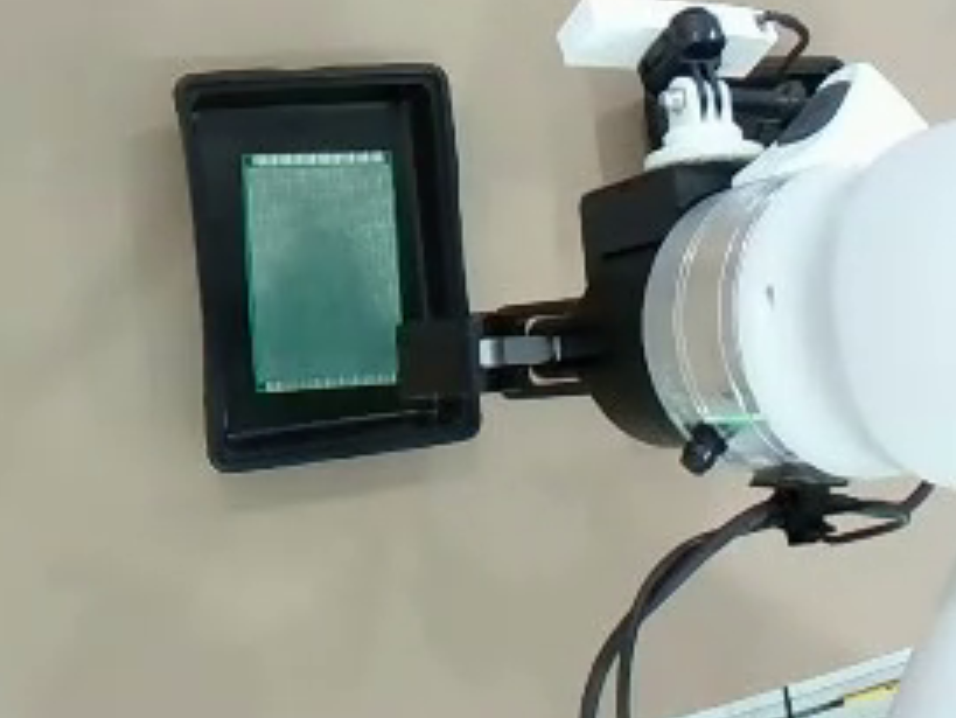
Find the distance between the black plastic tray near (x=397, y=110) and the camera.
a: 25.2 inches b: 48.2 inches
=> a
